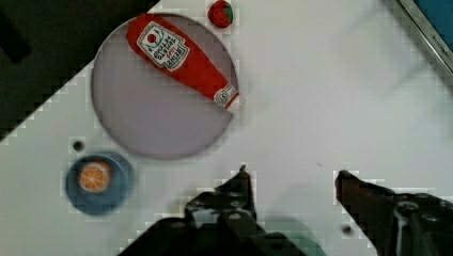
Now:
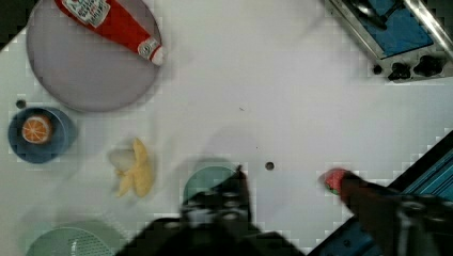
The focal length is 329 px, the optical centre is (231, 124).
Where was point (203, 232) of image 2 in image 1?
on the gripper
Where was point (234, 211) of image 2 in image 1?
on the gripper
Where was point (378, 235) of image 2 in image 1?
on the gripper
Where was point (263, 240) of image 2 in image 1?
on the gripper
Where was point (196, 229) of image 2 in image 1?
on the gripper
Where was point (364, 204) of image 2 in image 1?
on the gripper
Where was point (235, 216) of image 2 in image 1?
on the gripper
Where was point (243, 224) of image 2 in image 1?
on the gripper
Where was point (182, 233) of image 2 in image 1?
on the gripper
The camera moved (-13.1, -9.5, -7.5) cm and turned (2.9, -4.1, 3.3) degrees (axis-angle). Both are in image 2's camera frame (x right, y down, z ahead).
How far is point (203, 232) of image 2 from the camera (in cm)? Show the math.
Same point in image 1: it moves with the camera, so can't triangulate
Depth by eye ≈ 10.5 cm
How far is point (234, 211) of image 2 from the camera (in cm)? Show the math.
Same point in image 1: it moves with the camera, so can't triangulate
Depth by eye ≈ 11.3 cm
